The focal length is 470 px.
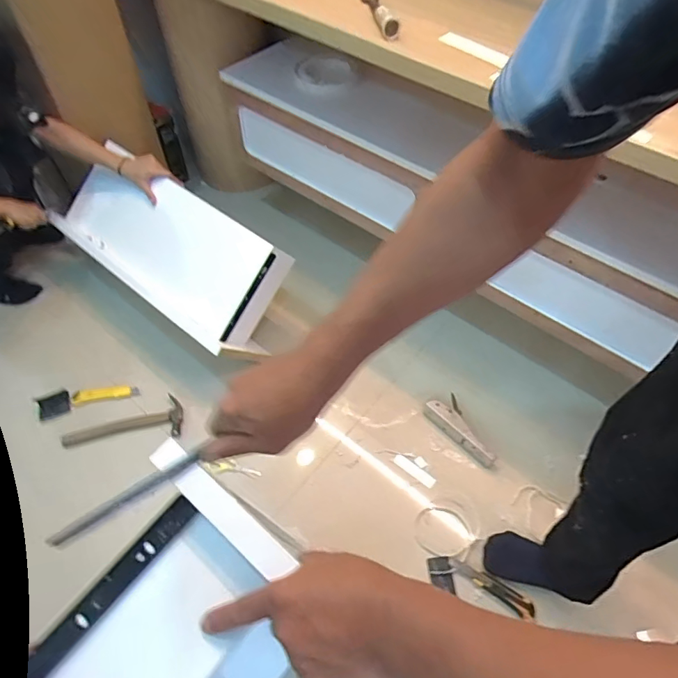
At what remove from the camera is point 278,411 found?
0.38 m

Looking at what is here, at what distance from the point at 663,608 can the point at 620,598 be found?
7.0 cm

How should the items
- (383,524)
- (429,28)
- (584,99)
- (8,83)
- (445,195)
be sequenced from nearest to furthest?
1. (584,99)
2. (445,195)
3. (429,28)
4. (383,524)
5. (8,83)

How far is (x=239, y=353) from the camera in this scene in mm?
1120

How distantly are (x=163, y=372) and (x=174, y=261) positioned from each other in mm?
287

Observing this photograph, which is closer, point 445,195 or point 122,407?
point 445,195

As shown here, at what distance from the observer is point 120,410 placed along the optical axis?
118.3cm

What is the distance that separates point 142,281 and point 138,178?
27.8cm

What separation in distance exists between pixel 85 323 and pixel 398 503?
3.070ft

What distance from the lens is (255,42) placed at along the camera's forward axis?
4.267 ft

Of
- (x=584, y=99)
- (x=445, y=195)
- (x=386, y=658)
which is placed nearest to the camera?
(x=584, y=99)

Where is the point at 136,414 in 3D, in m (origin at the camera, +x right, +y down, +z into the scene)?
(-0.505, 0.189, 1.180)

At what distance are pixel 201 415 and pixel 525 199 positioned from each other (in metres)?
1.03

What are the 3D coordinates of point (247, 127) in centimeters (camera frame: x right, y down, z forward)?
(-25.2, -58.3, 130.1)

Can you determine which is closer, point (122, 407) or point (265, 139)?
point (122, 407)

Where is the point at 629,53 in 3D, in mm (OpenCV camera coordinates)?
(136, -134, 221)

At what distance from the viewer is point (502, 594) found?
3.161 feet

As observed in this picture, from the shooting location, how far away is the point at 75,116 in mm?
1537

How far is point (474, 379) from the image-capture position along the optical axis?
1.22 m

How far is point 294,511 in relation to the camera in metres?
1.03

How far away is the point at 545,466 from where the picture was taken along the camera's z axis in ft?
3.66

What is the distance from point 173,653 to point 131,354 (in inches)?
39.11
